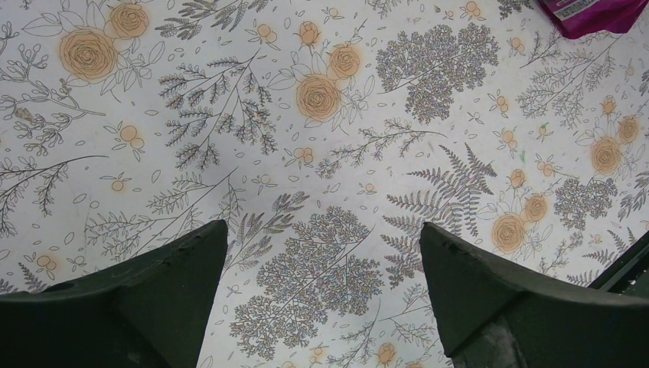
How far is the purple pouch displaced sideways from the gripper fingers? Right 24.8cm.
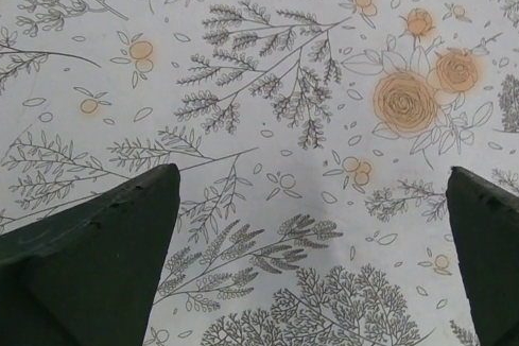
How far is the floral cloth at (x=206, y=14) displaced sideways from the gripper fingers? Left 6.4cm.
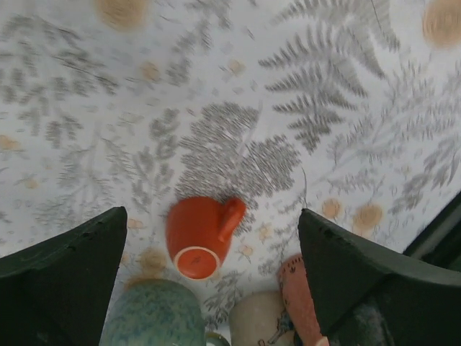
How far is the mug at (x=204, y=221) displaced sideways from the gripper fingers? Left 0.7cm.
